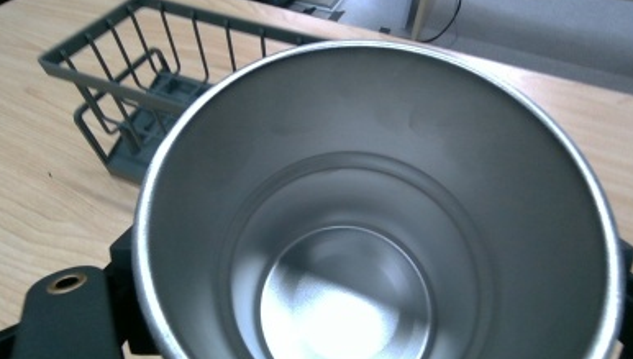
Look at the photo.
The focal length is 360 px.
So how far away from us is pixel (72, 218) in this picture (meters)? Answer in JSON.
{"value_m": 0.26}
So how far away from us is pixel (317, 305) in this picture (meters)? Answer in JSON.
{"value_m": 0.11}
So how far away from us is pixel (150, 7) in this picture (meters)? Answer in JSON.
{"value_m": 0.26}
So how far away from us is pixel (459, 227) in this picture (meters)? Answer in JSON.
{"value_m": 0.09}
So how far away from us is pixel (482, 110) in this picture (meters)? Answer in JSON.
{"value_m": 0.07}
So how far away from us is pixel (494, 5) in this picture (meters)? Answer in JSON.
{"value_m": 1.79}
